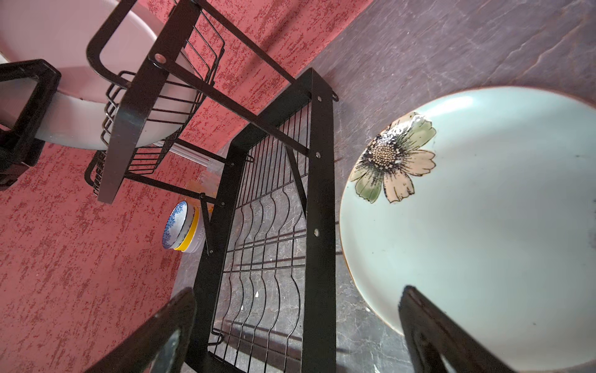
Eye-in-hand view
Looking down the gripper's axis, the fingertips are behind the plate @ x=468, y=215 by 8.0cm.
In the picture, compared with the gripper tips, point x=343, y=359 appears lower.
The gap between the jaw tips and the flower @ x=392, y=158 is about 19.0cm.
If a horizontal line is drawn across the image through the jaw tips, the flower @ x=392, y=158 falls above it.
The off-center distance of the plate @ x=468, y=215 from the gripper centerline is 14.7cm to the right.
